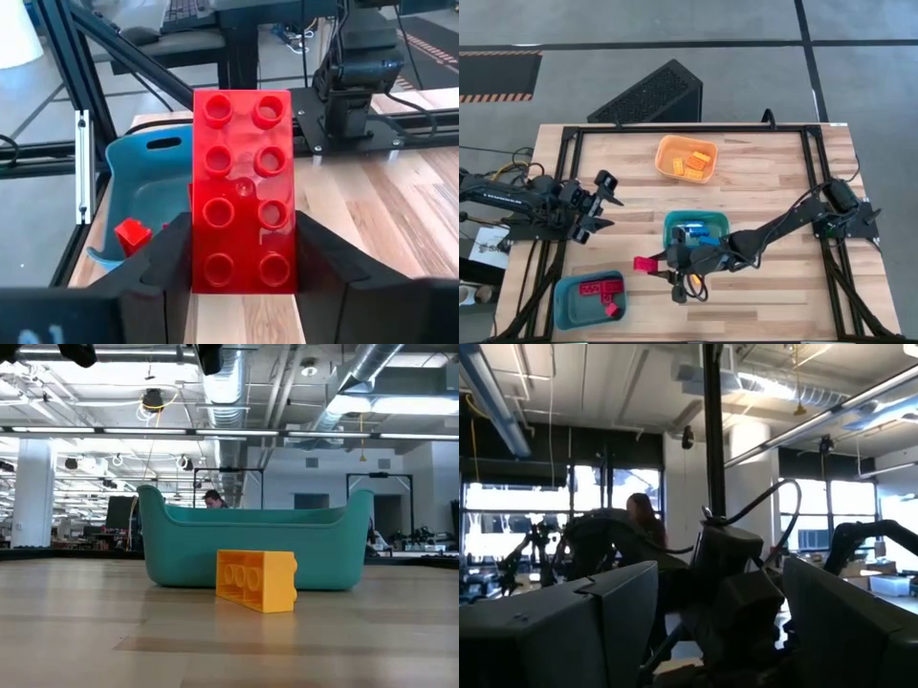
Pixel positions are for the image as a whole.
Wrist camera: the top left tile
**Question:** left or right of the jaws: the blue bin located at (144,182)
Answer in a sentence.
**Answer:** The blue bin located at (144,182) lies to the gripper's left.

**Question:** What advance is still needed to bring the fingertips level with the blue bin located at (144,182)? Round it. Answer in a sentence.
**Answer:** The gripper's remaining advance to be level with the blue bin located at (144,182) is 31 centimetres.

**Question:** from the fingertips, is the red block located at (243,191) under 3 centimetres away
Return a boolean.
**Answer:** True

